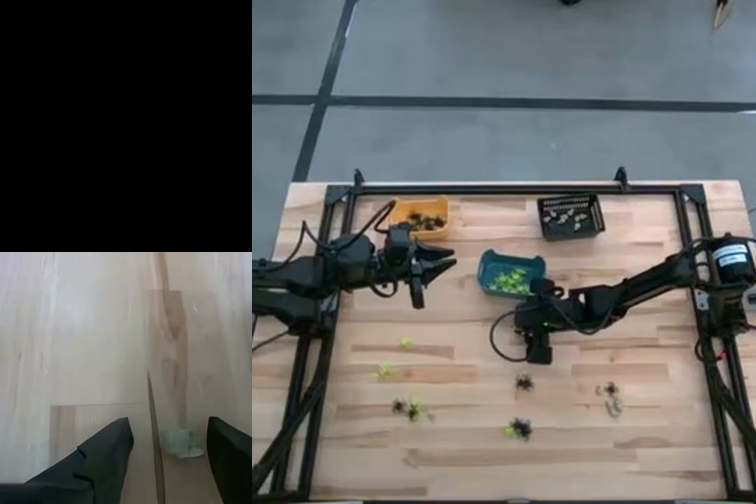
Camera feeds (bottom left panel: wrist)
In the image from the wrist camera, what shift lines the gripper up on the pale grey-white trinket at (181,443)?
right by 0.3 centimetres / down by 0.2 centimetres
